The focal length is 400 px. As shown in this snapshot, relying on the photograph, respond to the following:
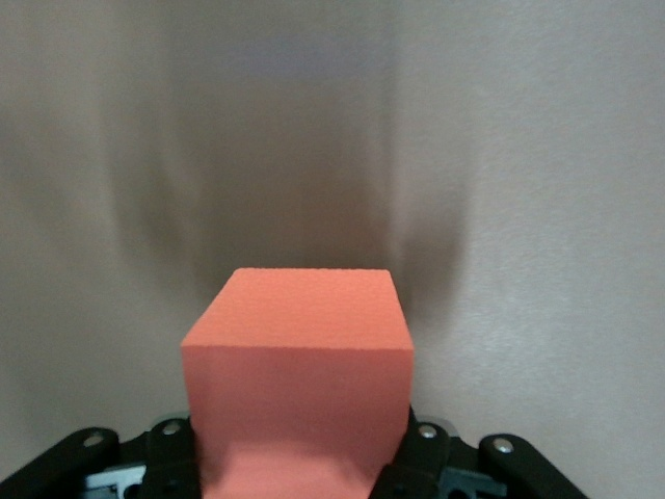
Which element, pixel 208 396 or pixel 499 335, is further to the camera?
pixel 499 335

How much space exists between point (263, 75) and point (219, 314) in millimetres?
94

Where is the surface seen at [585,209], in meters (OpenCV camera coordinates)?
(0.090, -0.016, 0.145)

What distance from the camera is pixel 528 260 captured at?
0.15 metres

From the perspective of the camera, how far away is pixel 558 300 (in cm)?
15.5

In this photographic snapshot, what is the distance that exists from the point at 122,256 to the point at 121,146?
0.163ft

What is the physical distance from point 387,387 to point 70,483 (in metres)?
0.08

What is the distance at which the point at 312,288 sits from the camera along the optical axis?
0.13 meters

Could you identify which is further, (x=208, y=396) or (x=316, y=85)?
(x=316, y=85)

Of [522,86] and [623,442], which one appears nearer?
[522,86]

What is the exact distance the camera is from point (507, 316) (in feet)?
0.53

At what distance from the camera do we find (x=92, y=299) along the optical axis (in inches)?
7.63

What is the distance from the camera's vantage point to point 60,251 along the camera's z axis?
0.19m

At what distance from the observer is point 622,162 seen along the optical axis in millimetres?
139

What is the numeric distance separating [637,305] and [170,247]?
190 mm

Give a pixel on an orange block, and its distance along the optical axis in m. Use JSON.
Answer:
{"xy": [299, 379], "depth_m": 0.099}

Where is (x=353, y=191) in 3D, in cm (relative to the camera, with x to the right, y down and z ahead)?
(0.7, -2.4, 15.8)

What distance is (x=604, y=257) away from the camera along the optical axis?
0.485 feet
